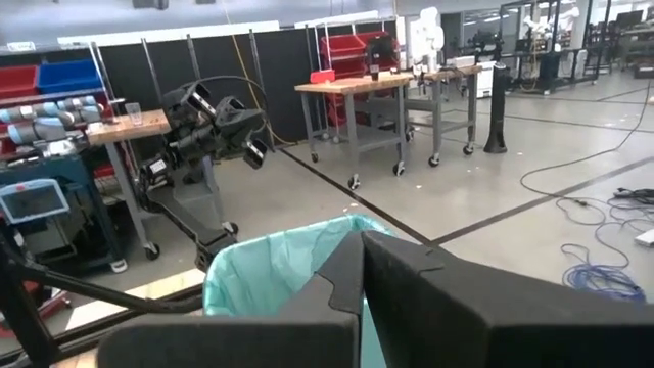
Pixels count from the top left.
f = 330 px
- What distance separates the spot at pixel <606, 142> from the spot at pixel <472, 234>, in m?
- 2.581 meters
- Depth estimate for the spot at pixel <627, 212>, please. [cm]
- 235.1 centimeters
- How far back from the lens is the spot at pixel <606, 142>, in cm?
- 364.4 centimeters
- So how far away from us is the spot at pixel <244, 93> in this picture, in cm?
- 452.2 centimeters
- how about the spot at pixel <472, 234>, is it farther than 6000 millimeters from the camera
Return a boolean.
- False
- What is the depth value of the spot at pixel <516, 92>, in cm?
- 572.5 centimeters
